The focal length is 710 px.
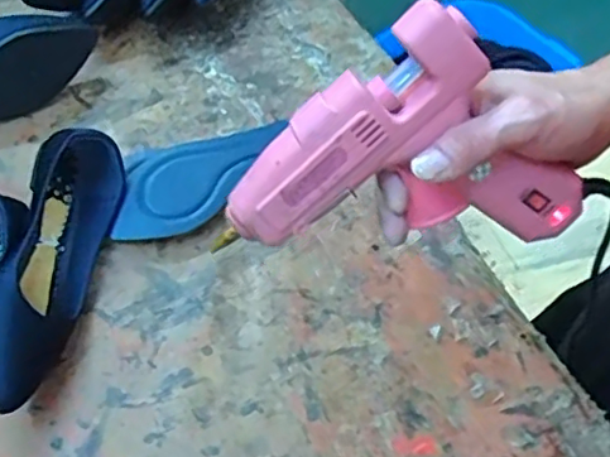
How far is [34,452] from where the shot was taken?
53.7 cm

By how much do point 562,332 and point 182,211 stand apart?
0.415m

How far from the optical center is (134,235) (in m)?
0.638

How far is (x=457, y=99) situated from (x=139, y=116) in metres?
0.420

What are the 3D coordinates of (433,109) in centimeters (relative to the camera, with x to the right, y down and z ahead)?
(6.6, -6.3, 39.0)

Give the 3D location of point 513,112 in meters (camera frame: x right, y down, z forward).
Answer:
(0.106, -0.059, 0.388)

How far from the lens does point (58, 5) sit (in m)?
0.757

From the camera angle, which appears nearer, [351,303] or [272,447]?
[272,447]

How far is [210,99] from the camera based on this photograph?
29.20 inches

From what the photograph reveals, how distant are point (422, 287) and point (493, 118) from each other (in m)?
0.288

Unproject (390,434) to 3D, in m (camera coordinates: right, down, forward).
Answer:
(0.068, 0.167, 0.576)

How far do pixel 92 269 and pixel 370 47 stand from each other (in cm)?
39.7

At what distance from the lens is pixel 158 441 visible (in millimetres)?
553

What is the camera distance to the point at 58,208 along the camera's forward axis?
0.631 m

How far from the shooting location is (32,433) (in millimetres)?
544

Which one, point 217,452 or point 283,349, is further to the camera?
point 283,349

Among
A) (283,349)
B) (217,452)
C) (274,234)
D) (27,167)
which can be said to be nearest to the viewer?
(274,234)

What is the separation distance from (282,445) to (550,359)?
239mm

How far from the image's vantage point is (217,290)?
2.072 feet

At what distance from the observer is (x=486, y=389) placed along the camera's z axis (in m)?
0.606

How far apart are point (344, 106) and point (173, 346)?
0.304 m

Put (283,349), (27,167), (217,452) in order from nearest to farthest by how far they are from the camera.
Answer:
(217,452) → (283,349) → (27,167)

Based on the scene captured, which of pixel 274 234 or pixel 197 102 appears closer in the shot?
pixel 274 234
